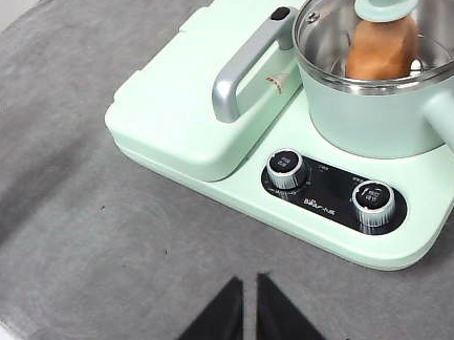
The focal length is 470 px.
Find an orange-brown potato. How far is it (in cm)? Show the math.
Position in the image: (384, 48)
Endpoints: (350, 47), (416, 47)
Size in pixels = 416 − 350 = 66 px
Physical size ≈ 5.5 cm
Depth = focal length × physical size ÷ size in pixels = 470 × 5.5 ÷ 66 = 39.2 cm
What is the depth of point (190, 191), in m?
0.527
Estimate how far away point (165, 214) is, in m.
0.516
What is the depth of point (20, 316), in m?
0.484
